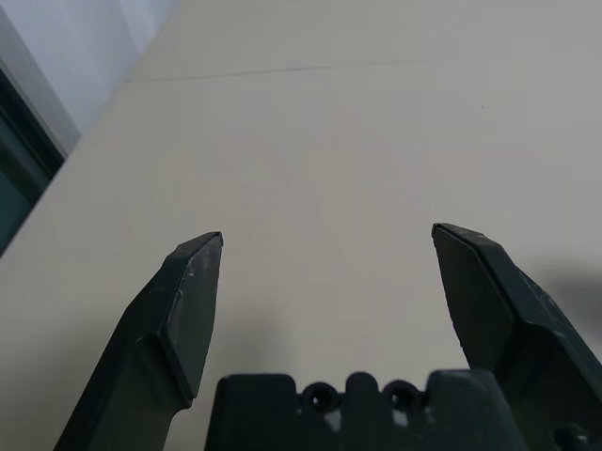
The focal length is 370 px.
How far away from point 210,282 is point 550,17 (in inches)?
24.74

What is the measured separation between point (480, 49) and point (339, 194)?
318mm

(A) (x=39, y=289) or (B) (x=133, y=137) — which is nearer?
(A) (x=39, y=289)

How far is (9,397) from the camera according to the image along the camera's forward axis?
0.642 ft

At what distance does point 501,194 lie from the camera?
0.28m

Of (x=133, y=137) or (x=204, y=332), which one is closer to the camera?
(x=204, y=332)

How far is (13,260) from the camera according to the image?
264mm

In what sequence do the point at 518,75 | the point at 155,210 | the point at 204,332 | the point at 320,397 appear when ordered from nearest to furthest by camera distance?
1. the point at 320,397
2. the point at 204,332
3. the point at 155,210
4. the point at 518,75

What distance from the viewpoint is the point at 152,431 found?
0.253 ft

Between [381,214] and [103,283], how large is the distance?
19.8 cm

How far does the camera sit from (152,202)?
29.7cm

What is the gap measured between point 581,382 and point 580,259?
0.21m

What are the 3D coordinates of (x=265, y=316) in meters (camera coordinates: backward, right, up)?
(-0.221, -0.023, -0.053)

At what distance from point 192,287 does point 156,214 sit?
212 millimetres

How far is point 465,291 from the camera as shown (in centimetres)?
10.1

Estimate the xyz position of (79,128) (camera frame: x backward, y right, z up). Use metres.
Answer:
(-1.044, -0.639, 0.284)

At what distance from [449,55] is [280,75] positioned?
206 mm

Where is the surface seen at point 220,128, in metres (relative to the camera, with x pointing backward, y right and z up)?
(-0.367, -0.083, 0.099)

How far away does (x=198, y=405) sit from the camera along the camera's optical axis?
0.19 m

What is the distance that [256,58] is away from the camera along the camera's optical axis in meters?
0.48

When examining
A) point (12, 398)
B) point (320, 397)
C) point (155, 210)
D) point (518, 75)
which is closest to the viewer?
point (320, 397)

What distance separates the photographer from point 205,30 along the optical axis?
561 millimetres

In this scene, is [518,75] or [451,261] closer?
[451,261]
